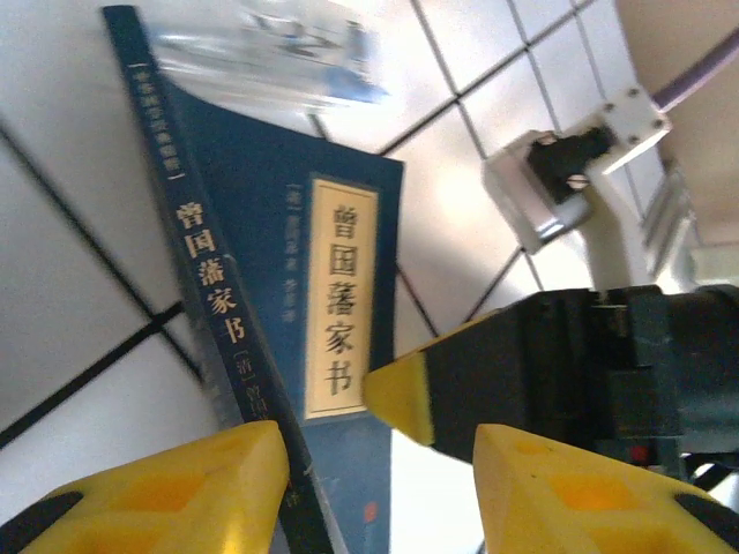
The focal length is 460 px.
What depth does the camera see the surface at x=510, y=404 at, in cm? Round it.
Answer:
Depth: 15 centimetres.
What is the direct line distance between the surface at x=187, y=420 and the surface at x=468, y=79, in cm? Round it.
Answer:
Roughly 23 centimetres in a straight line.
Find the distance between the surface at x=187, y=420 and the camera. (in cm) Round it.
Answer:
Roughly 15 centimetres from the viewpoint.
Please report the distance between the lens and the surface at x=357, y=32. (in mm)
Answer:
It's 194 millimetres away.
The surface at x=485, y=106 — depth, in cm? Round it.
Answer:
I'd say 27 centimetres.
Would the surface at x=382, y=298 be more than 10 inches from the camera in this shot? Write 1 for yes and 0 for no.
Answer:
0
